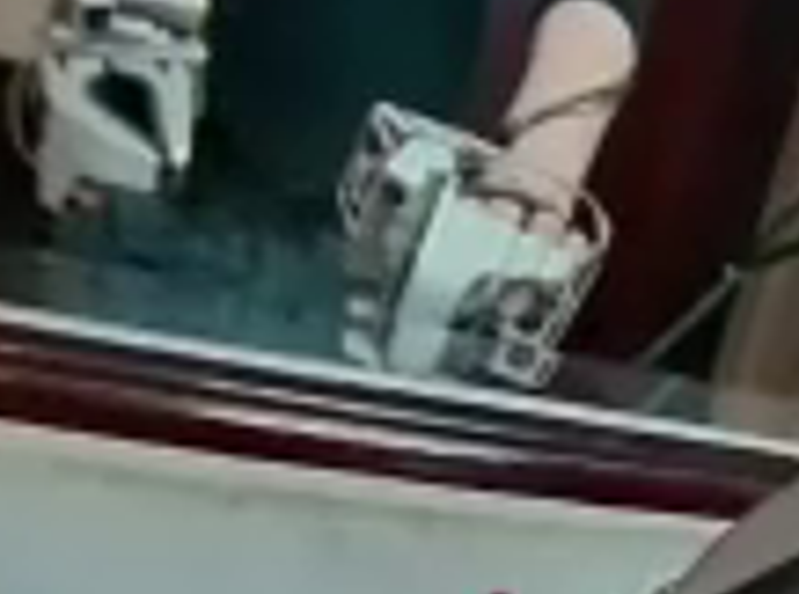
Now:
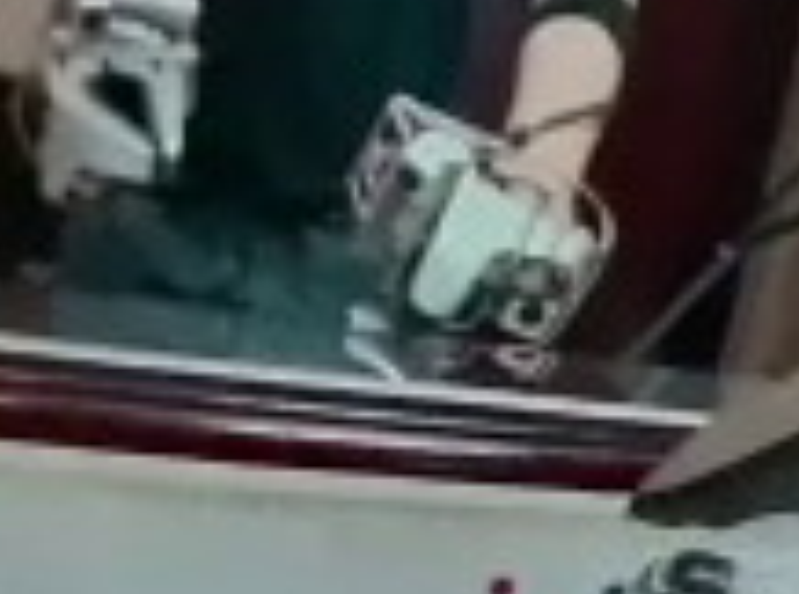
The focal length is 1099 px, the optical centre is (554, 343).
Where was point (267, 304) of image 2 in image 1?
[258, 287]
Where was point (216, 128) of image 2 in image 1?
[221, 125]
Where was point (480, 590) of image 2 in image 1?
out of view
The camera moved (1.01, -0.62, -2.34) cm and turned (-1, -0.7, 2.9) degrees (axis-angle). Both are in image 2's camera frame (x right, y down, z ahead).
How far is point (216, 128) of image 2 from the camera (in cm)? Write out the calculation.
Match in image 1: (221, 125)
Lens distortion: too large to triangulate
Depth ≈ 98.4 cm
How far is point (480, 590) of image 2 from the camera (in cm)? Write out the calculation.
Match in image 1: out of view, so can't triangulate
Depth ≈ 43.8 cm
